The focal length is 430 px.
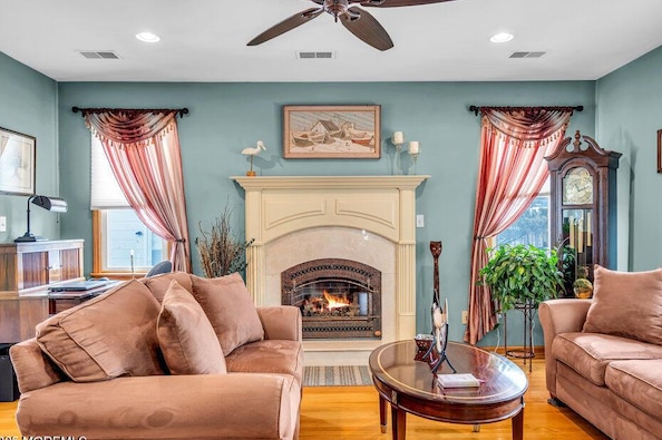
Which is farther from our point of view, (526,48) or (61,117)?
(61,117)

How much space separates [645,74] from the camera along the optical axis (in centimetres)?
349

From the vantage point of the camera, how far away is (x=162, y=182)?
159 inches

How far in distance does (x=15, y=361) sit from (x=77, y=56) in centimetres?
278

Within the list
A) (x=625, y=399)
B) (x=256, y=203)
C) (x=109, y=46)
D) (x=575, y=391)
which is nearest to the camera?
(x=625, y=399)

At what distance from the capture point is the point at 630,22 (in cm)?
291

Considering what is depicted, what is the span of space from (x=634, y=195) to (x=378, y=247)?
2.21m

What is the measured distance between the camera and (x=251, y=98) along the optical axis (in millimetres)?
4116

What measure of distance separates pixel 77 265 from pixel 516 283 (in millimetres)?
3766

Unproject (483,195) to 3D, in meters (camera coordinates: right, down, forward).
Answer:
(1.45, -0.23, 4.09)

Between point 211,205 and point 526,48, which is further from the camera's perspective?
point 211,205

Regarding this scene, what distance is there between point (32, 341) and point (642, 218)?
4.16 m

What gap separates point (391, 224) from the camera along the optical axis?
4.02 meters

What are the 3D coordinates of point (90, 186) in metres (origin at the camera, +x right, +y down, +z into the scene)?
(-2.29, -0.32, 4.10)

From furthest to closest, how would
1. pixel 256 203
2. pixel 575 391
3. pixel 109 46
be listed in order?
pixel 256 203 > pixel 109 46 > pixel 575 391

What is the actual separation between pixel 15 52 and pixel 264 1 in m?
2.18

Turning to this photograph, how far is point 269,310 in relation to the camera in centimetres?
286

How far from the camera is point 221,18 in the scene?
2840 millimetres

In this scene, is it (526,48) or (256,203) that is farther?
(256,203)

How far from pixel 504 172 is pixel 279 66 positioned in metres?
2.29

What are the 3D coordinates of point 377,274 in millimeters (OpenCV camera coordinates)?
(440, 519, 4066)

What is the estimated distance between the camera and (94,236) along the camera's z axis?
13.4 ft

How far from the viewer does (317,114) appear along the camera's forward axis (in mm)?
4083
